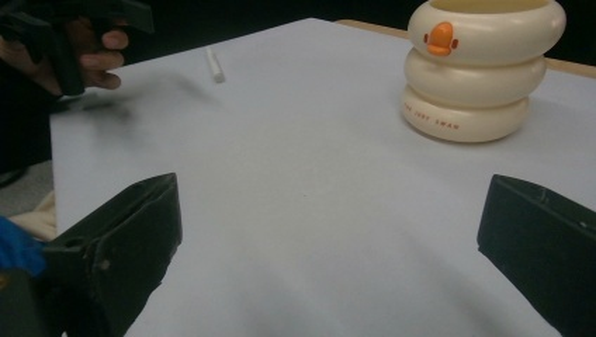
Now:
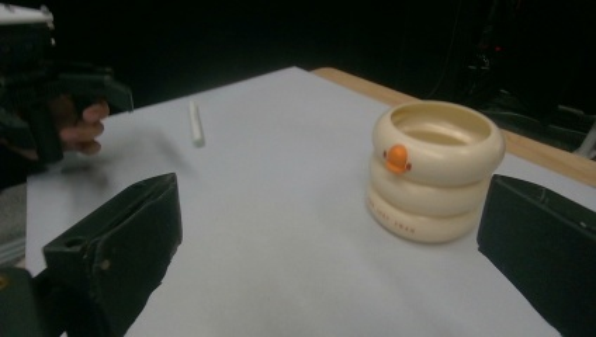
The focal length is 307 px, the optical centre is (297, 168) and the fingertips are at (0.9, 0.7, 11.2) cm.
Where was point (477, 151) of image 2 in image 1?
[532, 20]
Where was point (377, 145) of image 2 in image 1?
[416, 34]
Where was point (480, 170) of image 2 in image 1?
[536, 44]
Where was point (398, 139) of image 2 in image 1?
[441, 18]
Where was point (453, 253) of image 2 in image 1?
[502, 152]
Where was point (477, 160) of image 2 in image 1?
[532, 31]
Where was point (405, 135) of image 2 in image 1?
[449, 12]
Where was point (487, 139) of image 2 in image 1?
[544, 7]
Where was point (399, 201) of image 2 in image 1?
[442, 94]
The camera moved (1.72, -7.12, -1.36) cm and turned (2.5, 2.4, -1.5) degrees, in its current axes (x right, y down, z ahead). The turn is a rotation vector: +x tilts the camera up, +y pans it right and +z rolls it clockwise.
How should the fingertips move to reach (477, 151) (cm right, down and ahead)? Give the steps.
In image 1: (532, 20)
Lens distortion: small
With the camera's turn undone = (532, 20) rotated by (-2.5, -2.4, 1.5) degrees = (511, 46)
Parallax in y = 46 - 151 = -105 px
Pixels from centre = 46 - 168 = -122 px
Depth = (focal length × move down - pixels from centre × move ahead) / parallax = (307 × (-7.12) - (-122) × (-1.36)) / (-105) = (-2185.84 - 165.92) / (-105) = -2351.76 / (-105) = 22.4 cm
Right of the camera = (x - centre x) × depth / focal length = (477 - 297) × 22.4 / 307 = 13.1 cm
Down from the camera = (y - centre y) × depth / focal length = (151 - 168) × 22.4 / 307 = -1.2 cm
From the fingertips = (right, down, depth) - fingertips = (13.1, -1.2, 22.4) - (0.9, 0.7, 11.2) = (12.2, -1.9, 11.2) cm
Between the fingers? no
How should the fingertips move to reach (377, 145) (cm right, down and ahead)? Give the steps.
In image 1: (416, 34)
Lens distortion: small
With the camera's turn undone = (416, 34) rotated by (-2.5, -2.4, 1.5) degrees = (403, 54)
Parallax in y = 54 - 145 = -91 px
Pixels from centre = 54 - 168 = -114 px
Depth = (focal length × move down - pixels from centre × move ahead) / parallax = (307 × (-7.12) - (-114) × (-1.36)) / (-91) = (-2185.84 - 155.04) / (-91) = -2340.88 / (-91) = 25.7 cm
Right of the camera = (x - centre x) × depth / focal length = (377 - 297) × 25.7 / 307 = 6.7 cm
Down from the camera = (y - centre y) × depth / focal length = (145 - 168) × 25.7 / 307 = -1.9 cm
From the fingertips = (right, down, depth) - fingertips = (6.7, -1.9, 25.7) - (0.9, 0.7, 11.2) = (5.8, -2.6, 14.5) cm
Between the fingers? no
